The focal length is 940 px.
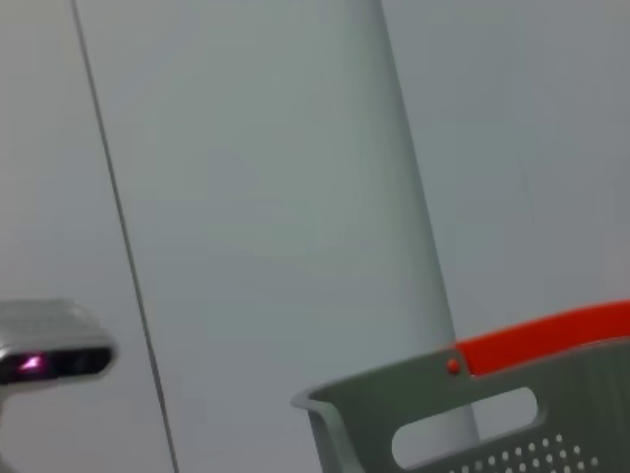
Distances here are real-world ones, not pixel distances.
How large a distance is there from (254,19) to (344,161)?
16.3 centimetres

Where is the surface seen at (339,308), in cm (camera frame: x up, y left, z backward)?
(-7.1, -2.4, -92.2)

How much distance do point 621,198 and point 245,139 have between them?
38.2 cm

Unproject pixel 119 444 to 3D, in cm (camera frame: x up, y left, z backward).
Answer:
(-18.3, 17.3, -84.2)

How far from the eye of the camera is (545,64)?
68.5 cm

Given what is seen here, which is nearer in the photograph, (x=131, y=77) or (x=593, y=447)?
(x=593, y=447)

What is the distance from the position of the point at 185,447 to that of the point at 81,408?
0.331 ft

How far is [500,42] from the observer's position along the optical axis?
728 mm

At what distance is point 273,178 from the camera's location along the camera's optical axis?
2.965ft

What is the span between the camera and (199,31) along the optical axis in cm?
88.5

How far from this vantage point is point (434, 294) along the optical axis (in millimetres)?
956

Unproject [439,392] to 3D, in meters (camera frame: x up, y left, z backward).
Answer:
(-0.096, -0.076, -0.583)

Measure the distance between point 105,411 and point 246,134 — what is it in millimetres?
284

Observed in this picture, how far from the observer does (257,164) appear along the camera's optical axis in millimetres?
899

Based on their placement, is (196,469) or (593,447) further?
(196,469)

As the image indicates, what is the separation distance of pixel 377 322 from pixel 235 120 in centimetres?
24.3

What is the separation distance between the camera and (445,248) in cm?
86.7

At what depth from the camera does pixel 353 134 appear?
93.3 centimetres

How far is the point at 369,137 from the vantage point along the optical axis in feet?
3.08

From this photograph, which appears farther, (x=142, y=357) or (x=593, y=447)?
(x=142, y=357)

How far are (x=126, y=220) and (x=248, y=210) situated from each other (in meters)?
0.11
